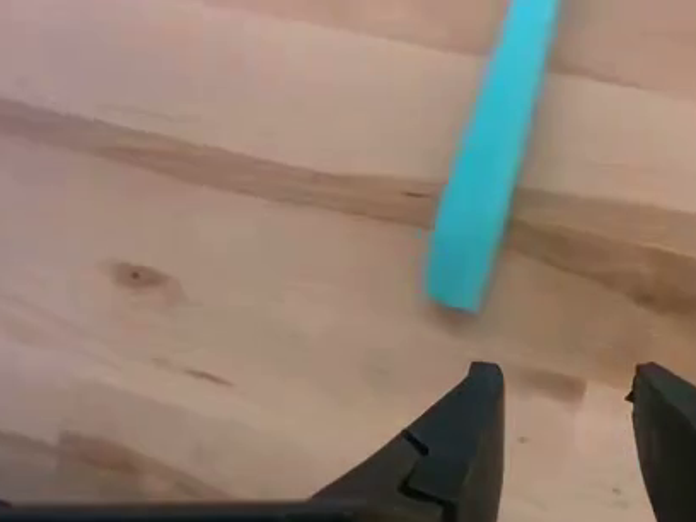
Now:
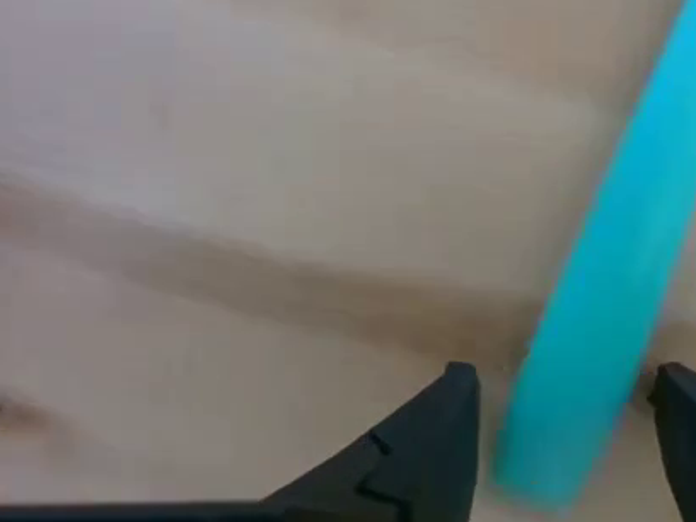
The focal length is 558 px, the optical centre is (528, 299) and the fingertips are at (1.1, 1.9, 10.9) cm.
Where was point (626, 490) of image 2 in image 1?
[519, 308]
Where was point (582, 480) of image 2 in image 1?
[480, 288]
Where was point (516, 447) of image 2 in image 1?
[436, 264]
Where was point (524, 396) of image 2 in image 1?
[441, 239]
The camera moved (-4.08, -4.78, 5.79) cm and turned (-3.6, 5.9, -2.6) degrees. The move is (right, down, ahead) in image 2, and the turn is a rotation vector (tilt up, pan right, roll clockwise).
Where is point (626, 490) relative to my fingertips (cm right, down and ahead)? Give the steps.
Match in image 1: (519, 308)
Lens distortion: small
Without the rotation = (519, 308) rotated by (3.6, -5.9, 2.6) degrees = (462, 271)
Shift in y = 271 - 490 = -219 px
Pixels from centre = 271 - 299 = -28 px
Depth = (focal length · move down - pixels from centre · move ahead) / shift = (558 · (-4.78) - (-28) · 5.79) / (-219) = (-2667.24 - (-162.12)) / (-219) = -2505.12 / (-219) = 11.4 cm
Right of the camera = (x - centre x) · depth / focal length = (626 - 528) · 11.4 / 558 = 2.0 cm
Down from the camera = (y - centre y) · depth / focal length = (490 - 299) · 11.4 / 558 = 3.9 cm
Offset = (right, down, depth) - fingertips = (2.0, 3.9, 11.4) - (1.1, 1.9, 10.9) = (0.9, 2.0, 0.5) cm
Is that point where the fingertips would close? no
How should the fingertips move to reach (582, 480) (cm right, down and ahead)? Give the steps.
Match in image 1: (480, 288)
Lens distortion: small
Without the rotation = (480, 288) rotated by (3.6, -5.9, 2.6) degrees = (422, 249)
Shift in y = 249 - 480 = -231 px
Pixels from centre = 249 - 299 = -50 px
Depth = (focal length · move down - pixels from centre · move ahead) / shift = (558 · (-4.78) - (-50) · 5.79) / (-231) = (-2667.24 - (-289.5)) / (-231) = -2377.74 / (-231) = 10.3 cm
Right of the camera = (x - centre x) · depth / focal length = (582 - 528) · 10.3 / 558 = 1.0 cm
Down from the camera = (y - centre y) · depth / focal length = (480 - 299) · 10.3 / 558 = 3.3 cm
Offset = (right, down, depth) - fingertips = (1.0, 3.3, 10.3) - (1.1, 1.9, 10.9) = (-0.1, 1.4, -0.6) cm
Is that point where the fingertips would close? maybe
